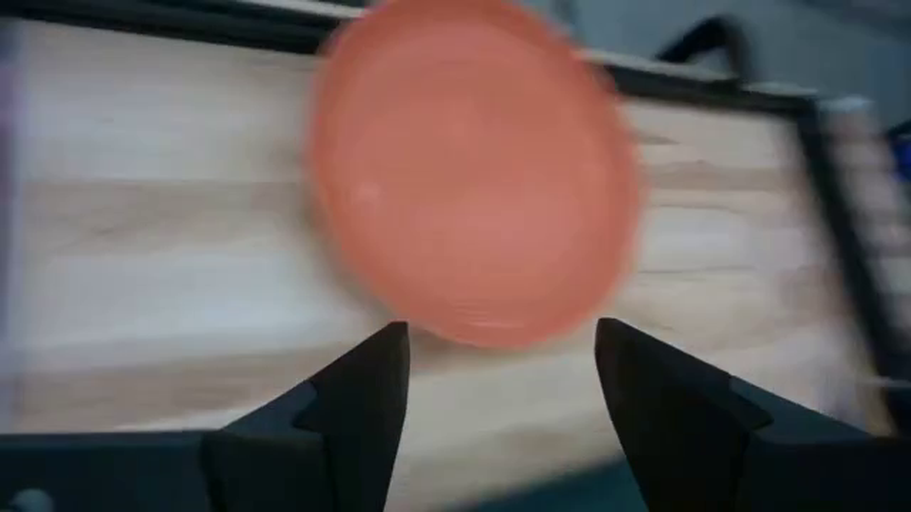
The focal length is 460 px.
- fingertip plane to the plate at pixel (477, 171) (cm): 26
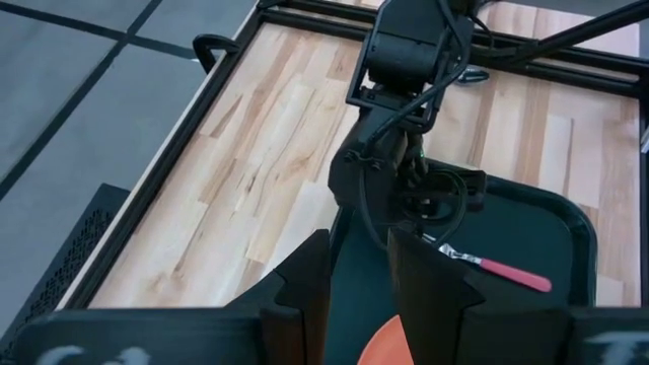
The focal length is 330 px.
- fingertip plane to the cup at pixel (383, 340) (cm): 22
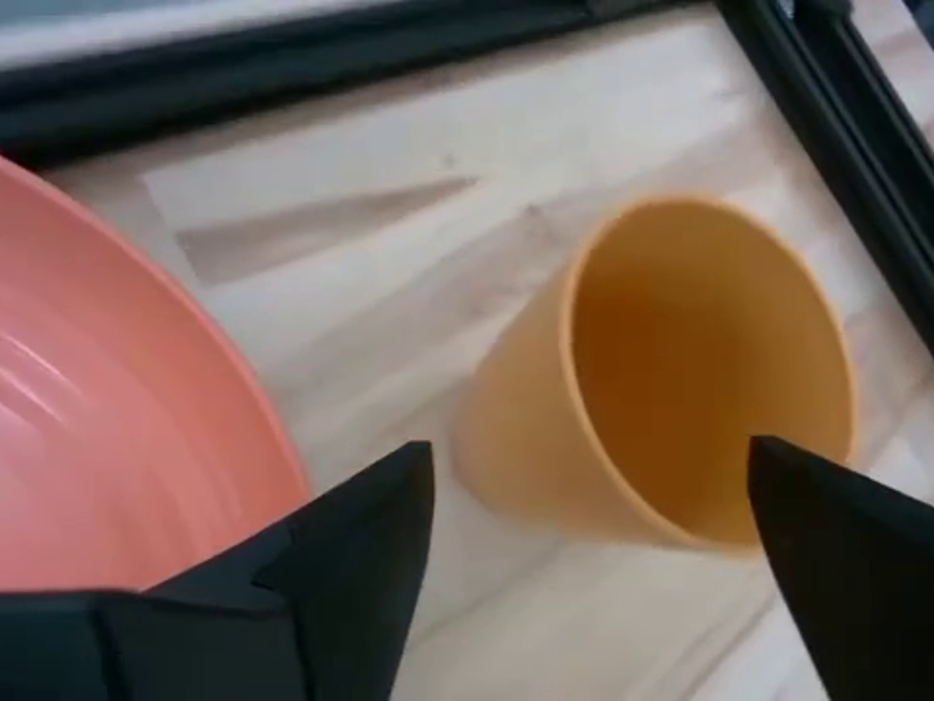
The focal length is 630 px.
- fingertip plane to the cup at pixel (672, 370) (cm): 8
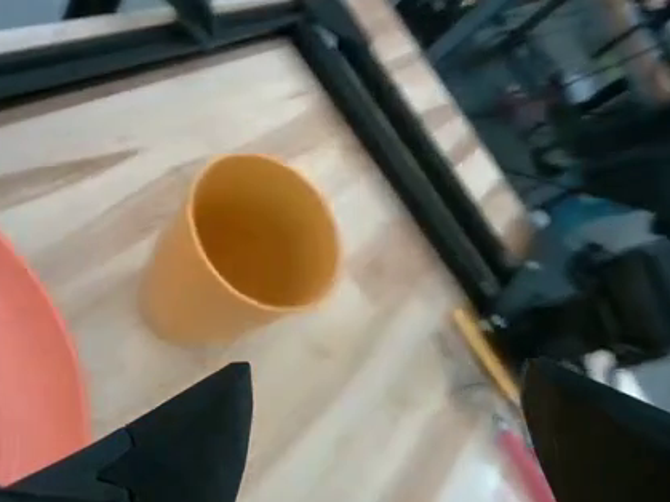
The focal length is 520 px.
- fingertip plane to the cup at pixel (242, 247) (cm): 19
